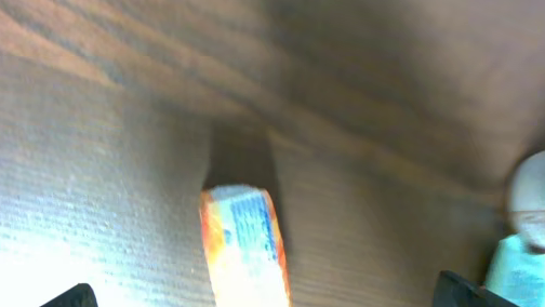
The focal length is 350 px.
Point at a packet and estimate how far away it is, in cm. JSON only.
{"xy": [242, 239], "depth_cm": 13.5}
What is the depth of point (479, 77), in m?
0.23
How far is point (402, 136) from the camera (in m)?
0.22
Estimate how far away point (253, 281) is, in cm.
13.7
